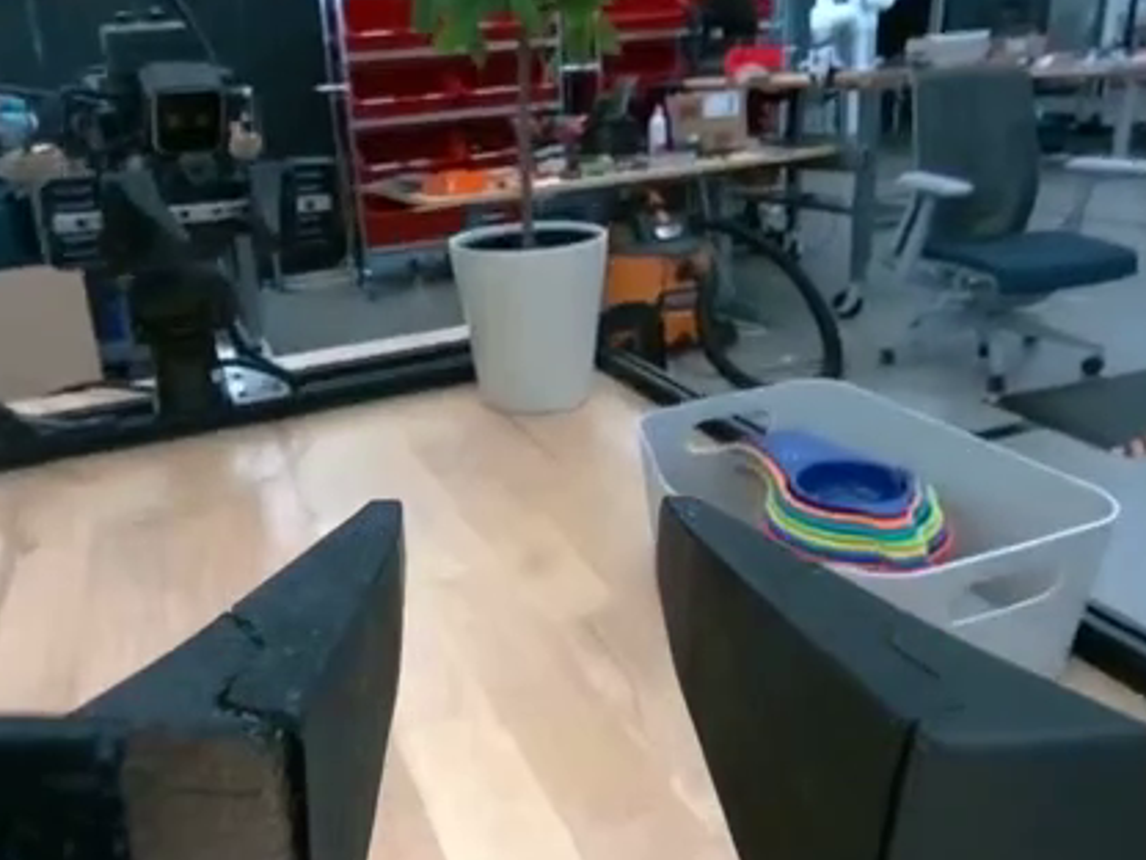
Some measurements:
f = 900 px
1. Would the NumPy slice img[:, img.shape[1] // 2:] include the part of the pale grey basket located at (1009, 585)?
yes
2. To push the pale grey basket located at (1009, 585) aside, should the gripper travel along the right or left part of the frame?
right
